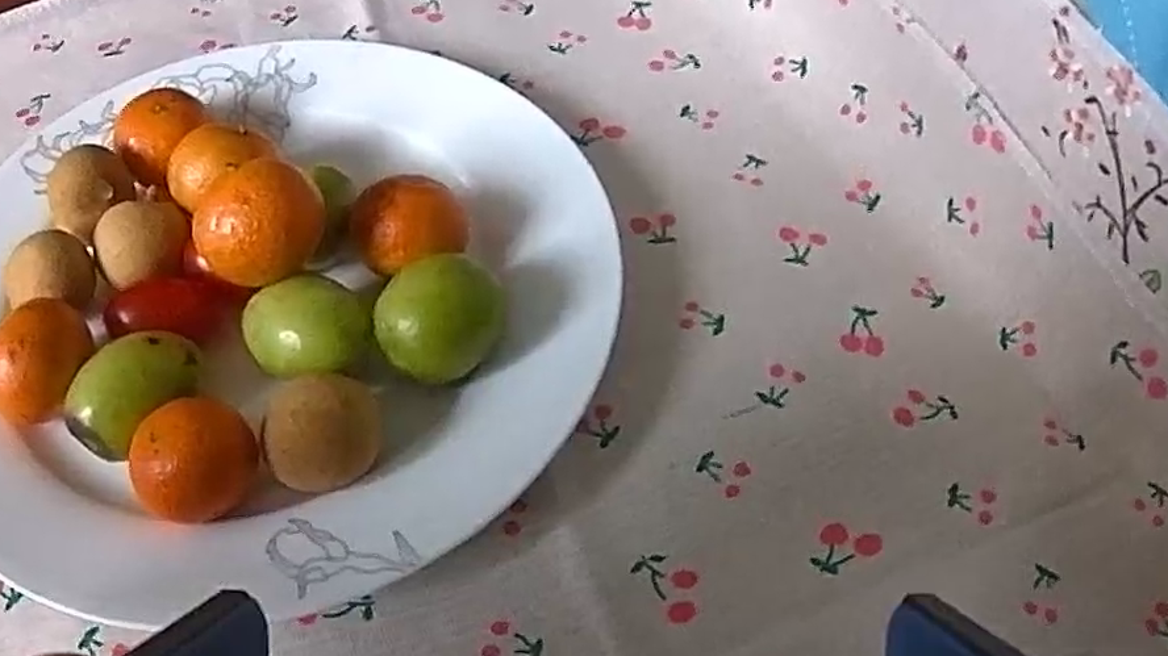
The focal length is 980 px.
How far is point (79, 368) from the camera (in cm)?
21.8
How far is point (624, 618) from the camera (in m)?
0.21
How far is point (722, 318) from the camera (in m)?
0.26
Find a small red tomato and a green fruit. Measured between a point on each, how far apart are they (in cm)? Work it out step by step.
Small red tomato: pixel (161, 304), depth ≈ 23.3 cm
Green fruit: pixel (445, 310), depth ≈ 22.4 cm
Offset across the image ≈ 7.6 cm
Depth offset = 23.3 − 22.4 = 0.9 cm
Straight-line distance = √(offset across the image² + depth offset²) = √(7.6² + 0.9²) = 7.7 cm
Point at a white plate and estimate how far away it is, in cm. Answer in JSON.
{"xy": [50, 518], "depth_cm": 20.6}
